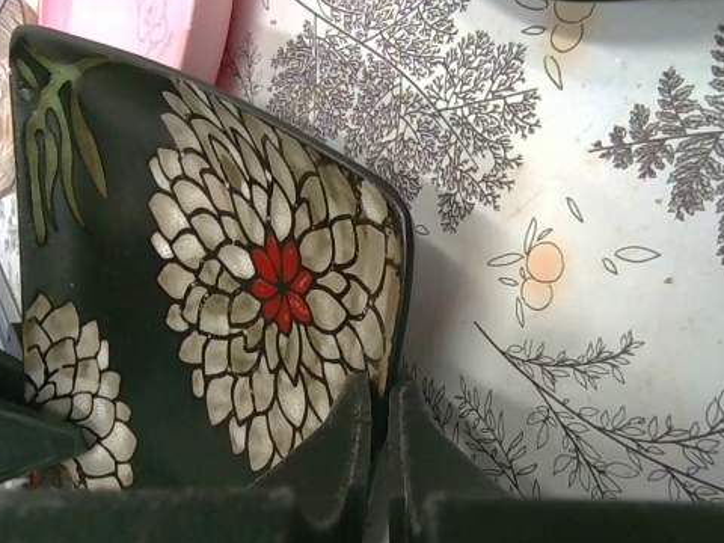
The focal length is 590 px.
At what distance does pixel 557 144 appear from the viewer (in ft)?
0.454

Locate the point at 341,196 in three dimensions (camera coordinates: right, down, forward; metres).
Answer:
(-0.005, -0.020, 0.161)

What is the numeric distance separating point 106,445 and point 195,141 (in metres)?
0.147

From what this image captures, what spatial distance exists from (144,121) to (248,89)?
0.186 ft

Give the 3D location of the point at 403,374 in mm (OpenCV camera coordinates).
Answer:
(12, 30, 172)

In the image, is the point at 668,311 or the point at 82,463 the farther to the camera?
the point at 82,463

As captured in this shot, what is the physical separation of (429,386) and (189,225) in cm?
9.6

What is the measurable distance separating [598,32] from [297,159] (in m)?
0.082

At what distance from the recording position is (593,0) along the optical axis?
0.361ft

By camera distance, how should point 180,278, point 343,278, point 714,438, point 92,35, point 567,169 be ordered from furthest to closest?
point 92,35 > point 180,278 > point 343,278 > point 567,169 > point 714,438

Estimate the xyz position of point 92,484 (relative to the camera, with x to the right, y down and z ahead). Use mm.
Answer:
(-121, 96, 263)

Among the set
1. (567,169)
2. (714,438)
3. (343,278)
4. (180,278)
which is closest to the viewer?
(714,438)

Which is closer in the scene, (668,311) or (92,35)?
(668,311)

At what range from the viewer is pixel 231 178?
0.603 feet

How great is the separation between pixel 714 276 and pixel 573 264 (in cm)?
3.0

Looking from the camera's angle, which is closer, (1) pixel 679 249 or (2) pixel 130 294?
(1) pixel 679 249

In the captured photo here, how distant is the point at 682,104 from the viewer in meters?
0.118

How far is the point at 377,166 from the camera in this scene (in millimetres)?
184

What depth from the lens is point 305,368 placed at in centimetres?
17.9

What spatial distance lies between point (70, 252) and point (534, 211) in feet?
0.590

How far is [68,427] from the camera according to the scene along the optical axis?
262 millimetres

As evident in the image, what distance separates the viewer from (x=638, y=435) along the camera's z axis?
0.395ft

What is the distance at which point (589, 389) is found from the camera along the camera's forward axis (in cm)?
12.9
